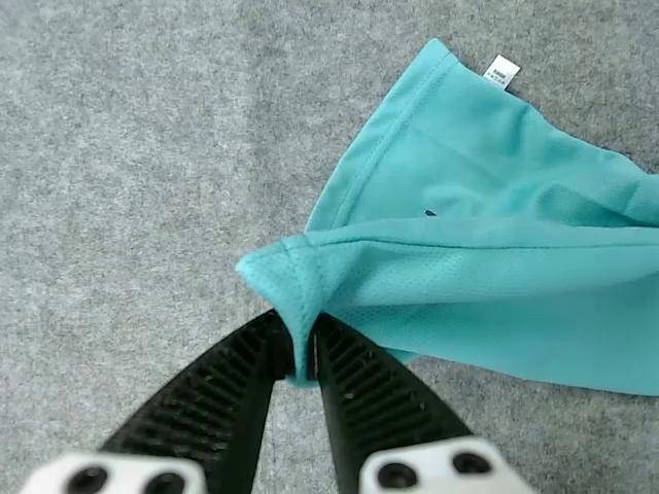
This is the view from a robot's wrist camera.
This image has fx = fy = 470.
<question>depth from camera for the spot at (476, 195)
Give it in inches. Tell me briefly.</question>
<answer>9.7 inches from the camera.</answer>
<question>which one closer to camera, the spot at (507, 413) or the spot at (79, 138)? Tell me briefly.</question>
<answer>I'd say the spot at (507, 413).</answer>
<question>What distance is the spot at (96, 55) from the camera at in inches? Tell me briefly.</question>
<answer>Around 11.9 inches.</answer>
